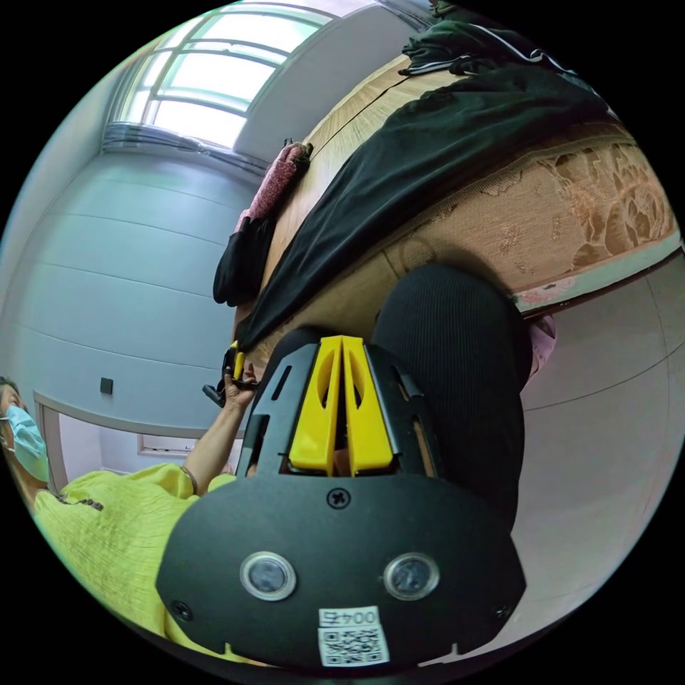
[INFO] the spot at pixel (427, 201) depth (centimeters): 16.9
[INFO] lens-to-spot at pixel (227, 276) distance (centimeters): 65.8
[INFO] farther item, the spot at pixel (371, 187) vs the spot at pixel (185, 225): spot at pixel (185, 225)
